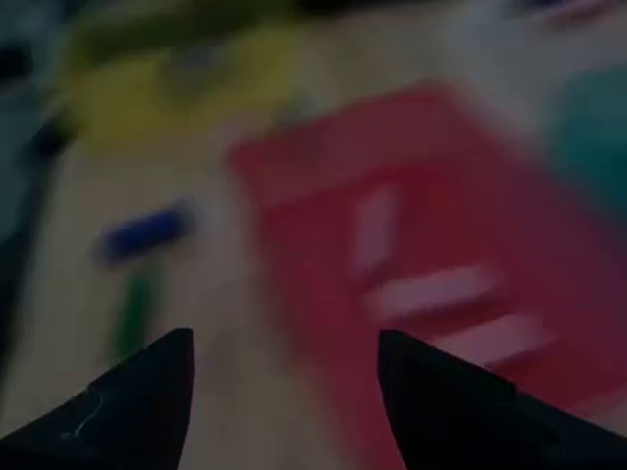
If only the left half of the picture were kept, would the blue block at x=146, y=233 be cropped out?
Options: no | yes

no

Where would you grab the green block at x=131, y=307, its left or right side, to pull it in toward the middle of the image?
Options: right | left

right

